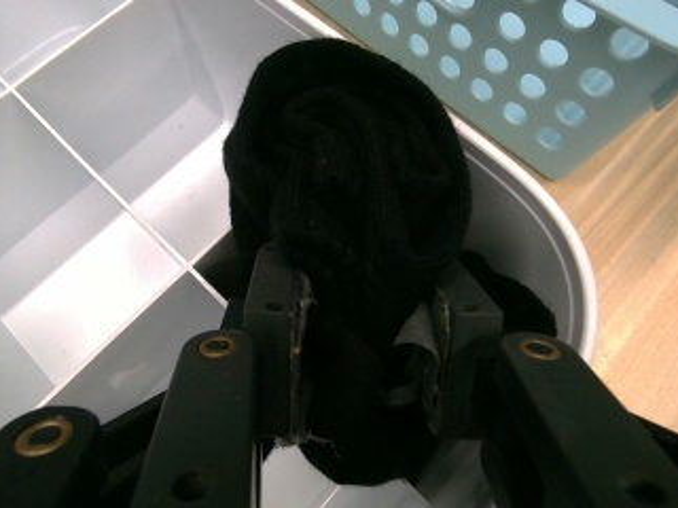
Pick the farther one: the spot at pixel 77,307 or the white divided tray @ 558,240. spot at pixel 77,307
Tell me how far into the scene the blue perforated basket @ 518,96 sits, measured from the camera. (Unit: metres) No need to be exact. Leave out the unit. 0.16
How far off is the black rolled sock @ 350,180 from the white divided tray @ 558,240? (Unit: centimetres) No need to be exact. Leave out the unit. 5
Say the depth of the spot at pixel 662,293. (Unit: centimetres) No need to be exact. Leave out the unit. 17
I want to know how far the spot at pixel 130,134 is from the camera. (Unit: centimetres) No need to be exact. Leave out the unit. 17
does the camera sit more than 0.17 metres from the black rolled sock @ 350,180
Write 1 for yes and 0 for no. 0
